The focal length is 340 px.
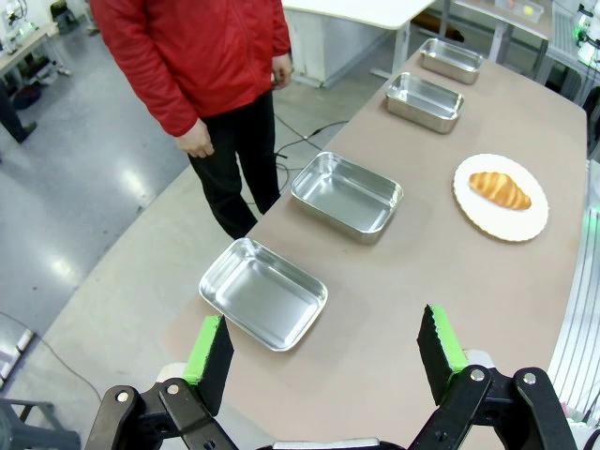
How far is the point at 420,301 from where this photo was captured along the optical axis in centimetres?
53.5

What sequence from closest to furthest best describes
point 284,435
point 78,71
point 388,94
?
point 284,435 < point 388,94 < point 78,71

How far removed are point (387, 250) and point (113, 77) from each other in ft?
11.09

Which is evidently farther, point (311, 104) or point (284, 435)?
point (311, 104)

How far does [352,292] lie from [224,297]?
0.698ft

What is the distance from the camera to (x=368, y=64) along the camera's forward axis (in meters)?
2.44

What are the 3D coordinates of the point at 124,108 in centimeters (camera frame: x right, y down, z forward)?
(-147.4, -101.9, 246.1)

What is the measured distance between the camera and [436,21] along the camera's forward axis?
2627mm

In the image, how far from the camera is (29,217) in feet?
6.37

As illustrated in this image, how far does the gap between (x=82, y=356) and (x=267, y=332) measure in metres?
1.46

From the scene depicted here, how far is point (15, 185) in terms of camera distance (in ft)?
7.06

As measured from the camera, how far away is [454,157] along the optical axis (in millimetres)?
696

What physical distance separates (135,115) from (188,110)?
2077mm

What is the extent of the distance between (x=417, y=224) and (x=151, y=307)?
1384 millimetres

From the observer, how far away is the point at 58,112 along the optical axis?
2647 millimetres

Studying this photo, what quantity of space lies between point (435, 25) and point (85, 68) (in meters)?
3.79

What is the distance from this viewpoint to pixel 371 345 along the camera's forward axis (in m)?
0.50

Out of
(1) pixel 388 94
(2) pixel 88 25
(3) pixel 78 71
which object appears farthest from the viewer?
(2) pixel 88 25

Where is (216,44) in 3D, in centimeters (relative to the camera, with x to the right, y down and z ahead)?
(-18.7, -41.2, 66.3)

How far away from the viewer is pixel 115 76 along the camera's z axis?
281.4 cm

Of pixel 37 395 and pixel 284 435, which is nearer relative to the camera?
pixel 284 435

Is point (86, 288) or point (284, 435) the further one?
point (86, 288)

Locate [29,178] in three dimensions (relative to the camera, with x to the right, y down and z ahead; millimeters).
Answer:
(-2253, -429, 2169)
